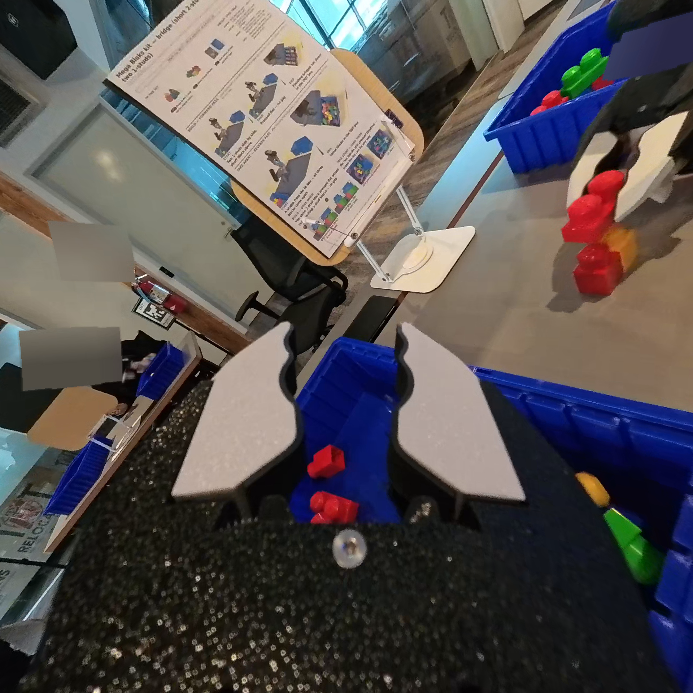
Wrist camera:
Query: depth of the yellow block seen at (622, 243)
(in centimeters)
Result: Roughly 31.8 centimeters.
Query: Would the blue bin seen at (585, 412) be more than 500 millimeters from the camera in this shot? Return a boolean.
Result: False
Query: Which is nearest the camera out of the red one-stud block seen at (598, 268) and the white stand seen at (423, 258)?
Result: The red one-stud block.
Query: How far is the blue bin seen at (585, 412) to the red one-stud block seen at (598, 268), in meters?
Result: Roughly 0.201 meters.
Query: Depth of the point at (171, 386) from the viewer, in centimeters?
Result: Roughly 156.8 centimeters.
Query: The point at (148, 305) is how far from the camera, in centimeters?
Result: Roughly 246.4 centimeters.
